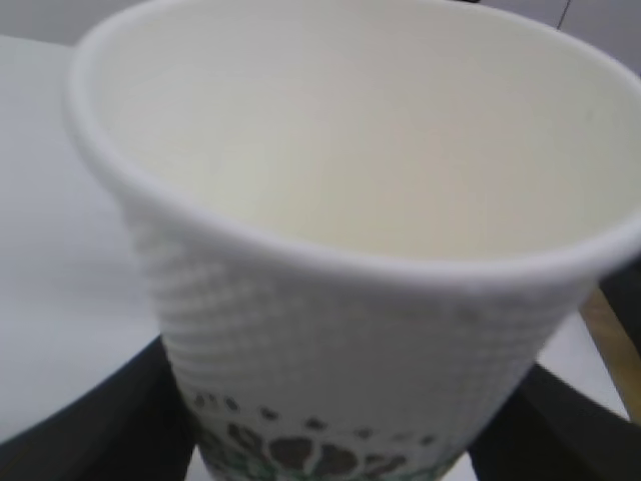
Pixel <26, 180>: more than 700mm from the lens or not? No.
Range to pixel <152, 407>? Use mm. Around 79mm.
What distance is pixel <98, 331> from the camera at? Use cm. Around 21.9cm.
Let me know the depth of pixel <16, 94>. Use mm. Around 355mm.
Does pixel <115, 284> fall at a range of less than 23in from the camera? Yes.
